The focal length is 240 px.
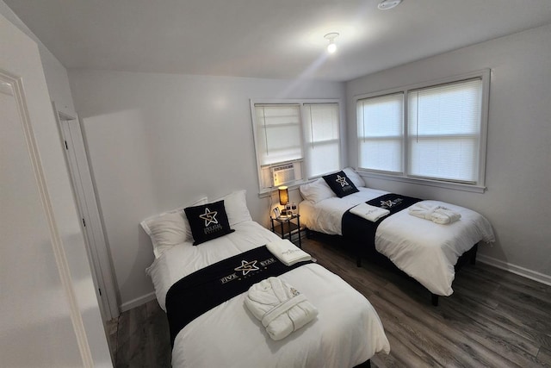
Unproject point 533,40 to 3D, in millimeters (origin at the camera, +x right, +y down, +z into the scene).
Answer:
(2456, -1370, 2332)

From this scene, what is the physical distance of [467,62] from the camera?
9.07 feet

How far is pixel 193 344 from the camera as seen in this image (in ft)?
4.61

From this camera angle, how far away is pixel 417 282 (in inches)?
97.3

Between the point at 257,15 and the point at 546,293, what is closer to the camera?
the point at 257,15

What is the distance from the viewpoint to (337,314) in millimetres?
1512

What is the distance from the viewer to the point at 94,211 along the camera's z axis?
239cm

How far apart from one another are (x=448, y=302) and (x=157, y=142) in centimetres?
340

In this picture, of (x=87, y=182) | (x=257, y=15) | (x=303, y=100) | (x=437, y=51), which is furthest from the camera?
(x=303, y=100)

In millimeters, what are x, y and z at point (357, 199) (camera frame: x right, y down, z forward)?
(1197, 226, 3564)

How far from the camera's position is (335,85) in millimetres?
4160

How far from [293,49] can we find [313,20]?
599 mm

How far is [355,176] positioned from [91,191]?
12.1ft

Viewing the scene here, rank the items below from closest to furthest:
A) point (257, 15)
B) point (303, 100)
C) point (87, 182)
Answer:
point (257, 15) < point (87, 182) < point (303, 100)

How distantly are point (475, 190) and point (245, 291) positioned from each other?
293 centimetres

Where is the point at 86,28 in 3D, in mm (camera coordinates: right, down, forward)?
(-1223, -1003, 1585)

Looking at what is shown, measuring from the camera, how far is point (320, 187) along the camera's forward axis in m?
3.80

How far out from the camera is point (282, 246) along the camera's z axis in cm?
228

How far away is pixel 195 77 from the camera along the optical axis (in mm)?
2869

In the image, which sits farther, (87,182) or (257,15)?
(87,182)

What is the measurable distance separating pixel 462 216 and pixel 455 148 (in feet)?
2.94

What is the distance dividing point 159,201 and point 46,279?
248 cm
